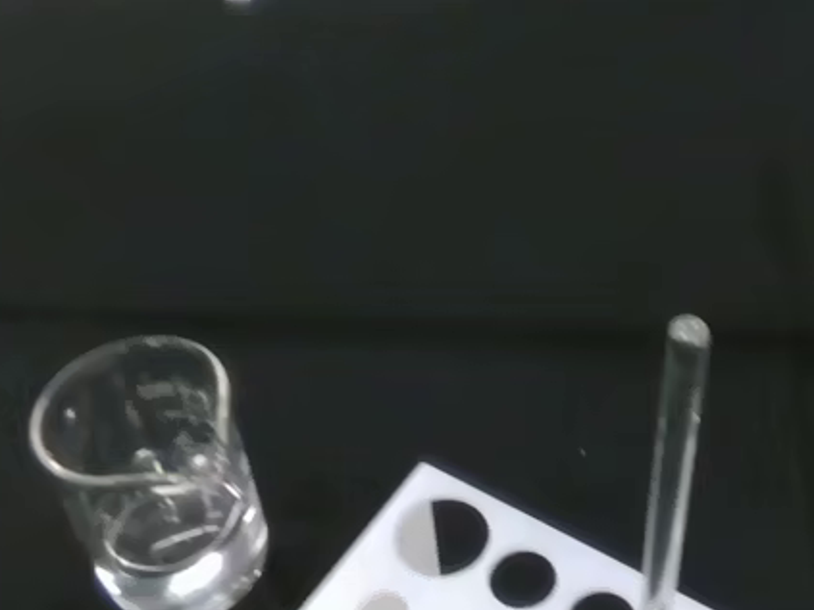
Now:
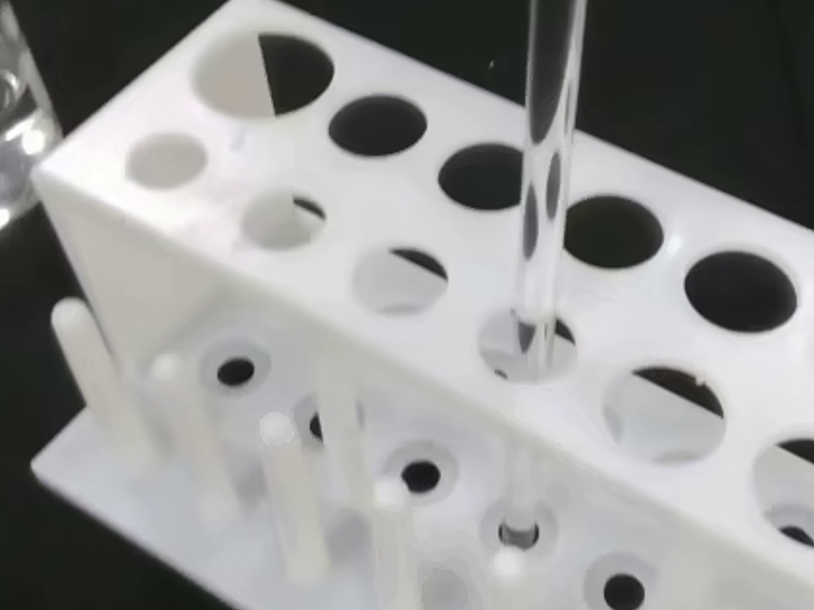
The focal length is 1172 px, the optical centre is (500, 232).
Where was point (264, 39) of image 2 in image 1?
[435, 503]
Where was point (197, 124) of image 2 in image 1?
[400, 583]
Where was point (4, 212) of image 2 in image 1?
[231, 596]
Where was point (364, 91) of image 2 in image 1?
[511, 549]
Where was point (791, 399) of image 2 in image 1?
out of view
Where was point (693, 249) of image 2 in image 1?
out of view
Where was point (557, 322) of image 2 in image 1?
out of view
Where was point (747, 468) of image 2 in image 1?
out of view
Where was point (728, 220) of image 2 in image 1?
out of view
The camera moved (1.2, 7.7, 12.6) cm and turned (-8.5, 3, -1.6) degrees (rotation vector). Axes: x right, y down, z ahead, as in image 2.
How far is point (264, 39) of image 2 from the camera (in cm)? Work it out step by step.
Match in image 1: (435, 503)
Lens distortion: small
Corrected for the turn = (435, 503) rotated by (8.5, -3, 1.6) degrees = (370, 323)
Disparity in y = 323 - 39 = 284 px
Pixels from centre = 323 - 232 = 91 px
Depth = (focal length · move down - pixels from centre · move ahead) / disparity = (1172 · 7.7 - 91 · 12.6) / 284 = (9024.4 - 1146.6) / 284 = 7877.8 / 284 = 27.7 cm
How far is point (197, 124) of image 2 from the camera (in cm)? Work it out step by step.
Match in image 1: (400, 583)
Lens distortion: small
Corrected for the turn = (400, 583) rotated by (8.5, -3, 1.6) degrees = (335, 398)
Disparity in y = 398 - 124 = 274 px
Pixels from centre = 398 - 232 = 166 px
Depth = (focal length · move down - pixels from centre · move ahead) / disparity = (1172 · 7.7 - 166 · 12.6) / 274 = (9024.4 - 2091.6) / 274 = 6932.8 / 274 = 25.3 cm
